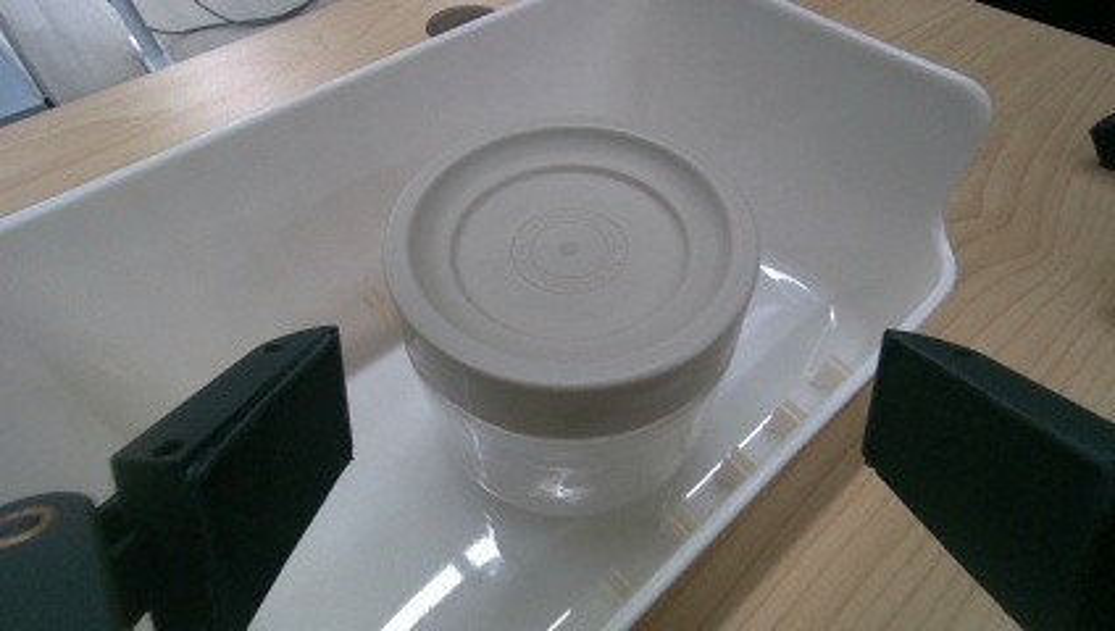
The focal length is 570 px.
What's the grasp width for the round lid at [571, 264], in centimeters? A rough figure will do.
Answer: about 7 centimeters
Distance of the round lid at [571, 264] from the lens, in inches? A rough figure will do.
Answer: about 5 inches
